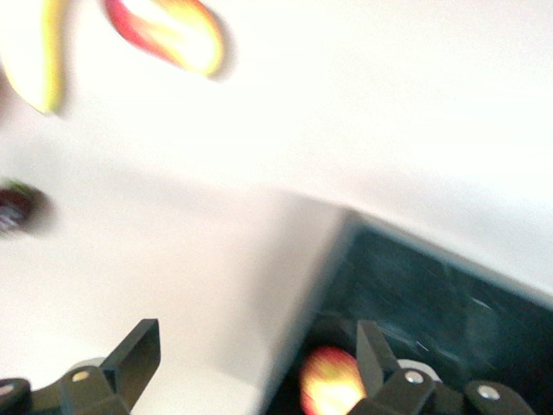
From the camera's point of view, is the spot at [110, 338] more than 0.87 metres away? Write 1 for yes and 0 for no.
0
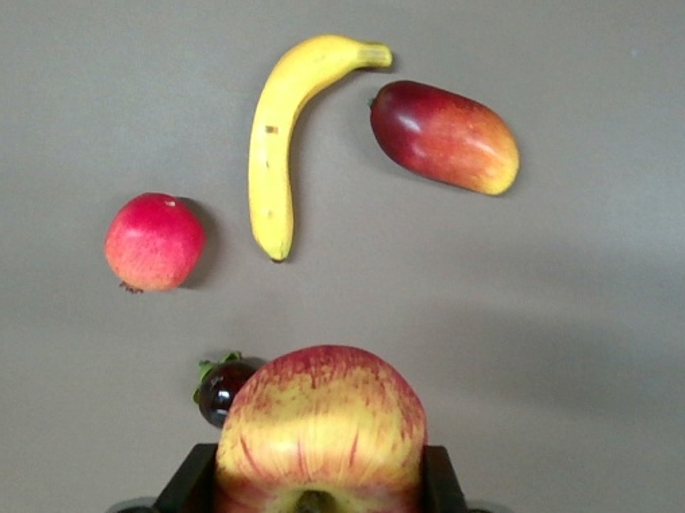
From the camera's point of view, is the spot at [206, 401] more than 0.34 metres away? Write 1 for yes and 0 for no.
1
